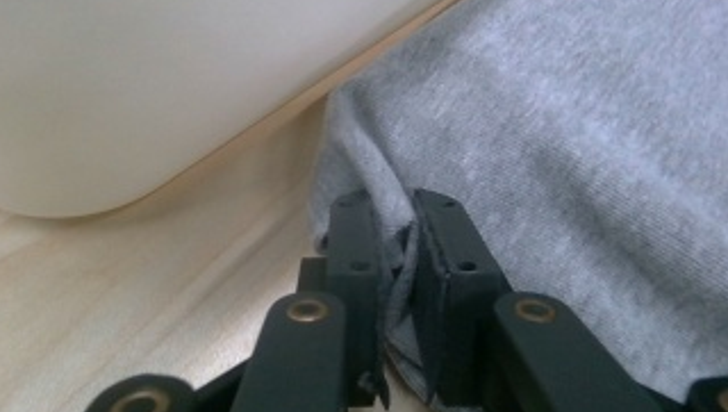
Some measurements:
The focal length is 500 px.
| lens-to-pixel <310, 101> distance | 14 cm |
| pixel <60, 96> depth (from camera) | 8 cm |
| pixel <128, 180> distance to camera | 11 cm |
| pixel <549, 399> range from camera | 5 cm |
